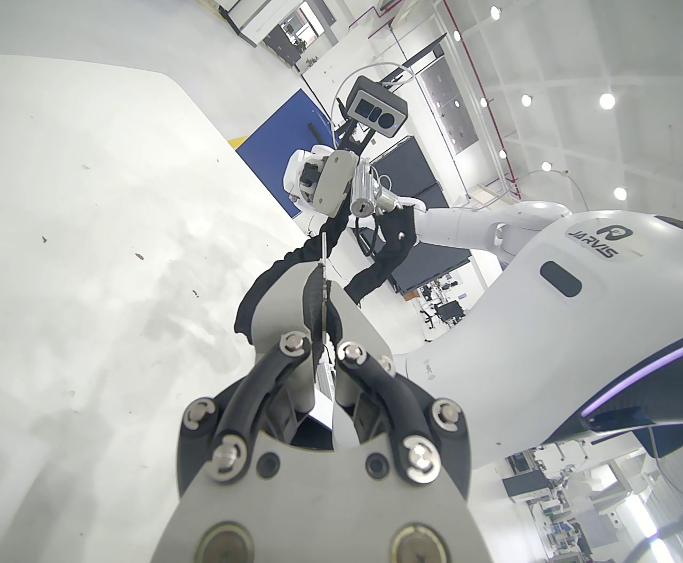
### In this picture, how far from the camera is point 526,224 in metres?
0.46 m

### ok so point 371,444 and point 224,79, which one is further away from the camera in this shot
point 224,79

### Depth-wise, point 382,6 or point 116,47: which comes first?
point 116,47

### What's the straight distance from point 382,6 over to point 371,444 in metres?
7.72 m

